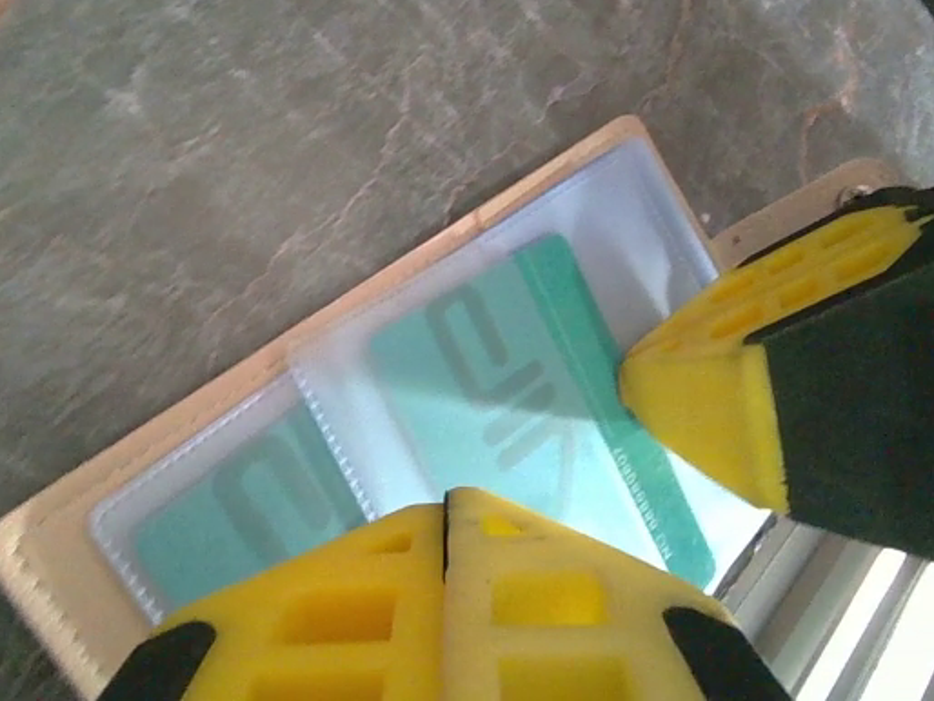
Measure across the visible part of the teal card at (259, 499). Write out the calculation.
True size ≈ 3.3 cm
Edges: (139, 560), (335, 461)
Size in pixels = sqrt((335 - 139)^2 + (560 - 461)^2) = 220 px
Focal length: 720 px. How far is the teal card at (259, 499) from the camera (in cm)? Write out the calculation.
Depth = focal length * true size / size in pixels = 720 * 3.3 / 220 = 10.8 cm
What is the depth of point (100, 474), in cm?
10.8
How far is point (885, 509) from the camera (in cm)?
12.3
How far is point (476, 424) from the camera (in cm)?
13.6
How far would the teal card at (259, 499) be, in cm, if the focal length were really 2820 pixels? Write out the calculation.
Depth = focal length * true size / size in pixels = 2820 * 3.3 / 220 = 42.3 cm
